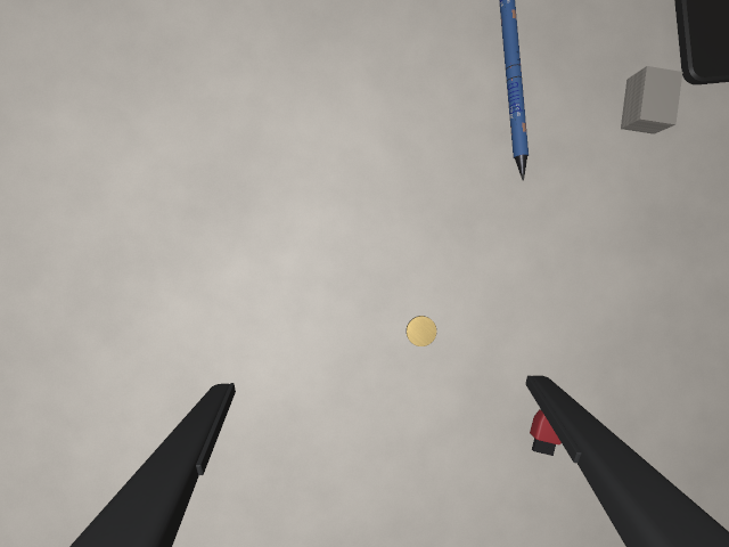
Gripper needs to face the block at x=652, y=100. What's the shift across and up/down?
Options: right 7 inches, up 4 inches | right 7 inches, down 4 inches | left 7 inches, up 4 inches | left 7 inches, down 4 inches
right 7 inches, up 4 inches
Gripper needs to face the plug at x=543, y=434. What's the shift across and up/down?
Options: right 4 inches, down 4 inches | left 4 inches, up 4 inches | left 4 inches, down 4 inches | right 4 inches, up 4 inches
right 4 inches, down 4 inches
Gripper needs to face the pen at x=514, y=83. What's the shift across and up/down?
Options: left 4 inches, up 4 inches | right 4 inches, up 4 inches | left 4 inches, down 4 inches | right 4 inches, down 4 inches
right 4 inches, up 4 inches
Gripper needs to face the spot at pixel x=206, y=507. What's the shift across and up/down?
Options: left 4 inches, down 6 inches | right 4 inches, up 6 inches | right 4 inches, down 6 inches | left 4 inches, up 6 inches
left 4 inches, down 6 inches
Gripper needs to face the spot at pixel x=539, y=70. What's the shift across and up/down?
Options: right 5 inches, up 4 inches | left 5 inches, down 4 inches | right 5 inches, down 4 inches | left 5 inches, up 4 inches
right 5 inches, up 4 inches
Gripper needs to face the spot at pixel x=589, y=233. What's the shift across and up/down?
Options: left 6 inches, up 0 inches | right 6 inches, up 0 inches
right 6 inches, up 0 inches
